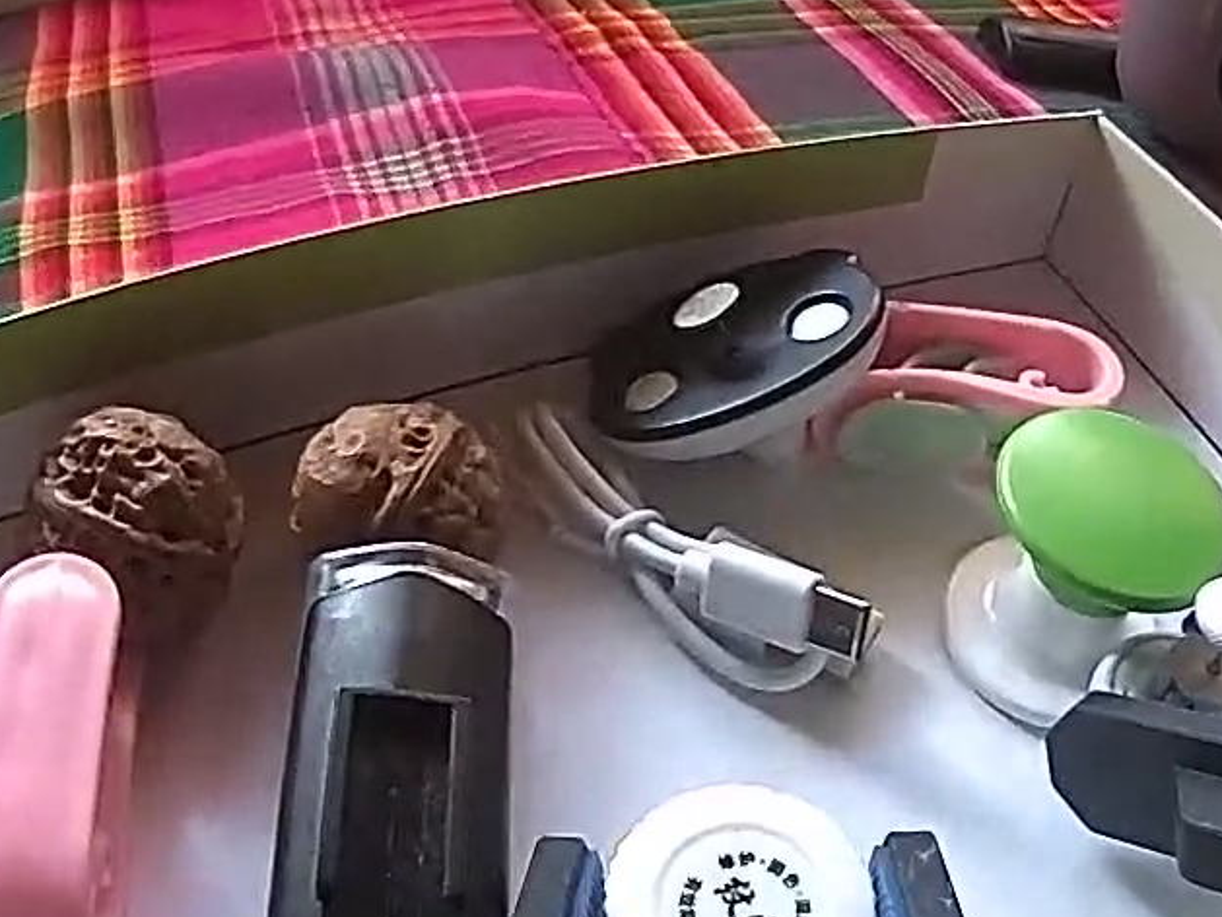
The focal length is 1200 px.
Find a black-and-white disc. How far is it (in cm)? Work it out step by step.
Location: (735, 366)
Opposite edges: (589, 417), (885, 303)
Size in the image = √((885 − 589)² + (417 − 303)²) = 317 px
True size ≈ 4.6 cm
Depth = focal length × true size / size in the image = 1200 × 4.6 / 317 = 17.4 cm
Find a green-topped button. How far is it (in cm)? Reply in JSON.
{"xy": [1114, 515], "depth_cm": 14.4}
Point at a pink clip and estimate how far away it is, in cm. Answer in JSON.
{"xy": [33, 756], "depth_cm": 11.1}
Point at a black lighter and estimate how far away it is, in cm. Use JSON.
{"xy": [381, 785], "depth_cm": 11.8}
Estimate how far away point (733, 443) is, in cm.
16.7
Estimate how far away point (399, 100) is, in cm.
23.7
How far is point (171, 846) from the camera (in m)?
0.13
